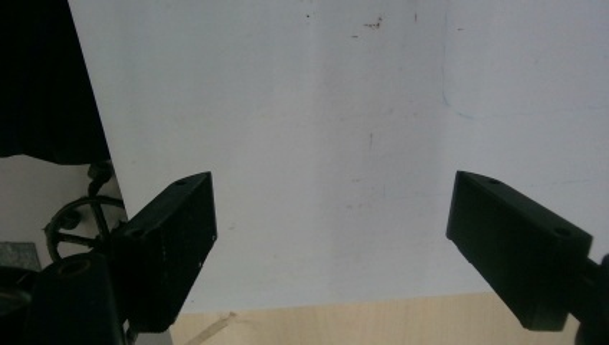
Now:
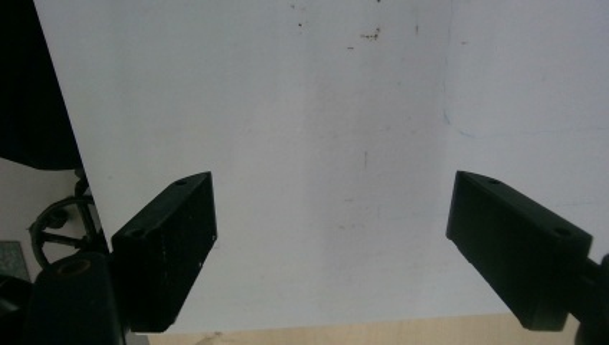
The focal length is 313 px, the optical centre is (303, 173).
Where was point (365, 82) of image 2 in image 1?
[369, 68]
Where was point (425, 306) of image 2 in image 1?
[431, 284]
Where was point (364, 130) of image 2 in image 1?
[368, 113]
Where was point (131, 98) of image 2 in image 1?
[154, 87]
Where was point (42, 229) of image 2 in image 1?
[56, 229]
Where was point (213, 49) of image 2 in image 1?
[228, 40]
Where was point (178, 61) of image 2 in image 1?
[197, 52]
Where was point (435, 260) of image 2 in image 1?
[439, 239]
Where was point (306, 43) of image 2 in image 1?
[314, 33]
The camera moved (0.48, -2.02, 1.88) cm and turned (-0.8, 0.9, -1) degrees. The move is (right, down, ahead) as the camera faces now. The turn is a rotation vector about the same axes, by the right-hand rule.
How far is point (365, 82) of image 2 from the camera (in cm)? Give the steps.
Same point in image 1: (369, 68)
Lens distortion: small
Without the rotation = (369, 68) rotated by (0.8, -0.9, 1) degrees = (366, 65)
Disparity in y = 65 - 82 = -17 px
Pixels from centre = 65 - 173 = -108 px
Depth = (focal length * move down - pixels from centre * move ahead) / disparity = (313 * (-2.02) - (-108) * 1.88) / (-17) = (-632.26 - (-203.04)) / (-17) = -429.22 / (-17) = 25.2 cm
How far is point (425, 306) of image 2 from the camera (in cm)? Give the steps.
Same point in image 1: (431, 284)
Lens distortion: small
Without the rotation = (431, 284) rotated by (0.8, -0.9, 1) degrees = (423, 281)
Disparity in y = 281 - 306 = -25 px
Pixels from centre = 281 - 173 = 108 px
Depth = (focal length * move down - pixels from centre * move ahead) / disparity = (313 * (-2.02) - 108 * 1.88) / (-25) = (-632.26 - 203.04) / (-25) = -835.3 / (-25) = 33.4 cm
